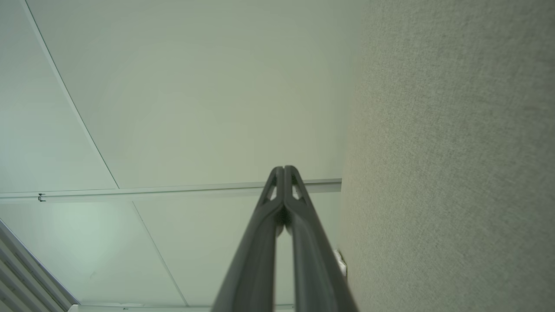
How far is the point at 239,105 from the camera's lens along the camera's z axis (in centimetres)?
39.5

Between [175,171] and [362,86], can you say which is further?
[175,171]

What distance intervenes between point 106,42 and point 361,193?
19.04 inches

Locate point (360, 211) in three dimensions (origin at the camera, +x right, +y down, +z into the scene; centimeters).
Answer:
(11.5, 7.8, 29.7)

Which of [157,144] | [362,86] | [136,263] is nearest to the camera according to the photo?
[362,86]

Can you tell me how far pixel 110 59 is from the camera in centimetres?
37.1

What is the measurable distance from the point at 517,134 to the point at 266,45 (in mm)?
365

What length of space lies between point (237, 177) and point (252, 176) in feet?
0.109

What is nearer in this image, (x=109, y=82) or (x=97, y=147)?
(x=109, y=82)

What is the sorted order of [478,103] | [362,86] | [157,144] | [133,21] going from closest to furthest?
[478,103]
[362,86]
[133,21]
[157,144]

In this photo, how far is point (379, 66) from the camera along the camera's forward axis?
224mm

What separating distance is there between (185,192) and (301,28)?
446 mm

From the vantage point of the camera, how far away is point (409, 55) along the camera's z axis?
17.5 centimetres

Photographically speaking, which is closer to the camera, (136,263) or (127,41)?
(127,41)

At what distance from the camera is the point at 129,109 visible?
423 millimetres

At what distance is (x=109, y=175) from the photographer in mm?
555

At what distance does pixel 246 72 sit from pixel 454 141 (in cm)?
32.4

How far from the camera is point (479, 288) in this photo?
0.128 meters

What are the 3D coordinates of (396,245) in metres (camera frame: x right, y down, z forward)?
(0.118, 0.090, 0.211)

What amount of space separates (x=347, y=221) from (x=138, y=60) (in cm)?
45.6

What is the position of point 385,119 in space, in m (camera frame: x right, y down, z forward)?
(0.109, -0.037, 0.216)

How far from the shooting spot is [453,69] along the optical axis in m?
0.134

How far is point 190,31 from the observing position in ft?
1.124
